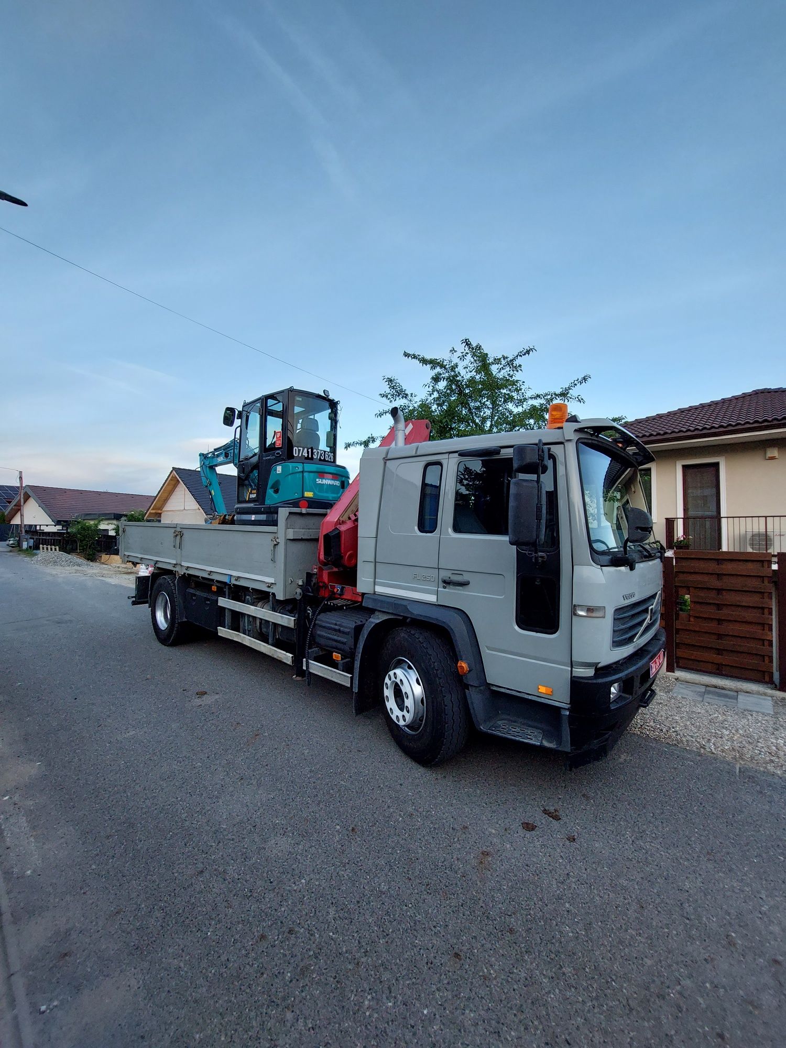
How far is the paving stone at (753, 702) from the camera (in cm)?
495.3
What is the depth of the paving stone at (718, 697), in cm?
512.9
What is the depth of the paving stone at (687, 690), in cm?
535.2
